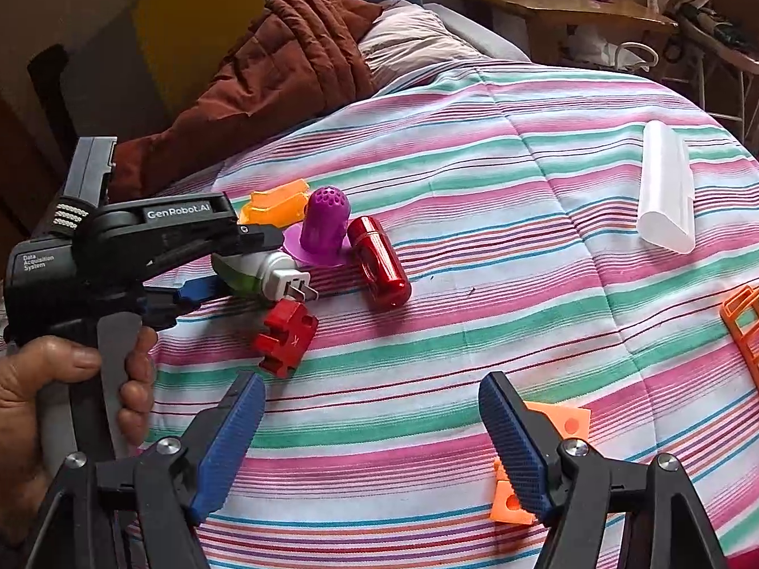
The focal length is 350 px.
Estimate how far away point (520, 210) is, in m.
0.246
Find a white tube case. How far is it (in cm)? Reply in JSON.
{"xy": [665, 190], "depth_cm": 19.1}
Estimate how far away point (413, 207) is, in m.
0.269
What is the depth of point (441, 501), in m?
0.148
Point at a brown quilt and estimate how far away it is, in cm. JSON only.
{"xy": [271, 70], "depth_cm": 39.0}
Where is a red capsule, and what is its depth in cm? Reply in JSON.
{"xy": [378, 262], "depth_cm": 22.2}
